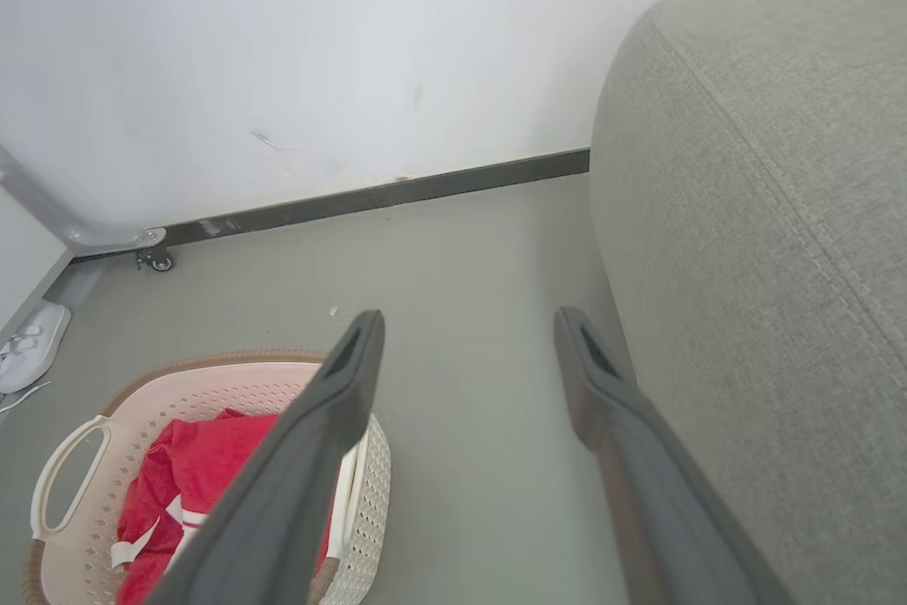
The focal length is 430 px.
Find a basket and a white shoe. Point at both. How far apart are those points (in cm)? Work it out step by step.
Basket: at (250, 381), depth: about 44.1 cm
White shoe: at (25, 358), depth: about 67.2 cm
Gap across the image: about 48.3 cm
Depth gap = 67.2 - 44.1 = 23.1 cm
Total distance = sqrt(gap across the image^2 + depth gap^2) = sqrt(48.3^2 + 23.1^2) = 53.5 cm
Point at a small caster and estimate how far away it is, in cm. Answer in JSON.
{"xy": [156, 258], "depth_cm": 77.0}
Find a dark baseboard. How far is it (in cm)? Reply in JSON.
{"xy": [563, 164], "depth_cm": 70.0}
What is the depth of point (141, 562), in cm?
35.5
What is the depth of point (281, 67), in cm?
57.8
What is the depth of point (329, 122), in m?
0.641
